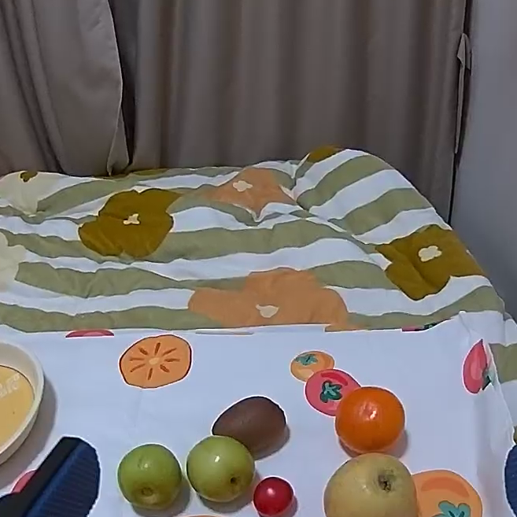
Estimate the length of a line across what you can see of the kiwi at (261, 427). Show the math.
Real size ≈ 5.8 cm
Opposite edges: (227, 408), (284, 440)
Size in pixels = √((284 - 227)² + (440 - 408)²) = 65 px
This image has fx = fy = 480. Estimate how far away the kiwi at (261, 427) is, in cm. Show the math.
Depth = focal length × real size / size in pixels = 480 × 5.8 / 65 = 42.8 cm
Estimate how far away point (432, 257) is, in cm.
97.6
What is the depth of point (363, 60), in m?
1.352
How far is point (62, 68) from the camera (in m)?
1.134
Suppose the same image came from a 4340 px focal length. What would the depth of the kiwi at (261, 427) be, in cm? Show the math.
Depth = focal length × real size / size in pixels = 4340 × 5.8 / 65 = 387.3 cm
